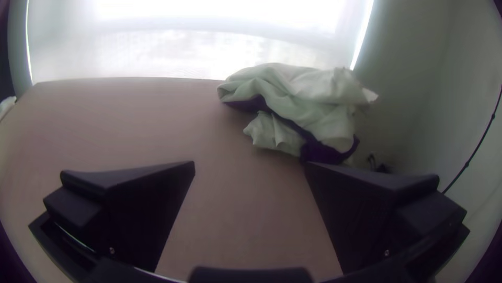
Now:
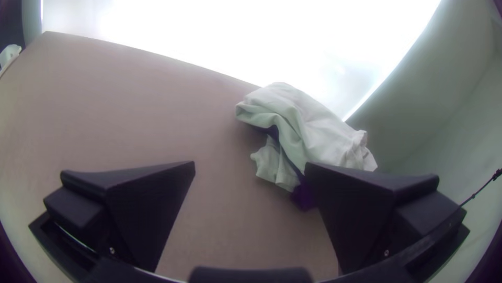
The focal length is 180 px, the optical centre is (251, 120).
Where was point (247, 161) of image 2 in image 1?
[241, 137]
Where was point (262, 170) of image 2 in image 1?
[258, 136]
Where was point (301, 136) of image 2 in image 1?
[286, 89]
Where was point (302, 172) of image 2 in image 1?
[300, 125]
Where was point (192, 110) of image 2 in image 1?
[178, 107]
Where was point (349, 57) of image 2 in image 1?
[319, 35]
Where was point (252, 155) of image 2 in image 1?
[245, 130]
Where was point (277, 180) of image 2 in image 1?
[277, 142]
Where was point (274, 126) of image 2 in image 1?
[258, 94]
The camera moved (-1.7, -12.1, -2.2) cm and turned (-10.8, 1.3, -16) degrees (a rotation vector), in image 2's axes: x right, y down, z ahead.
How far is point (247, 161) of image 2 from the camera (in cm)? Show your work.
Match in image 1: (241, 137)
Lens distortion: small
Without the rotation = (241, 137) rotated by (10.8, -1.3, 16) degrees = (237, 99)
Shift in y = 99 - 161 = -62 px
Pixels from centre = 99 - 120 = -21 px
Depth = (focal length * move down - pixels from centre * move ahead) / shift = (180 * (-12.1) - (-21) * (-2.2)) / (-62) = (-2178 - 46.2) / (-62) = -2224.2 / (-62) = 35.9 cm
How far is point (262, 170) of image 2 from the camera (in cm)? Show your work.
Match in image 1: (258, 136)
Lens distortion: small
Without the rotation = (258, 136) rotated by (10.8, -1.3, 16) degrees = (254, 103)
Shift in y = 103 - 170 = -67 px
Pixels from centre = 103 - 120 = -17 px
Depth = (focal length * move down - pixels from centre * move ahead) / shift = (180 * (-12.1) - (-17) * (-2.2)) / (-67) = (-2178 - 37.4) / (-67) = -2215.4 / (-67) = 33.1 cm
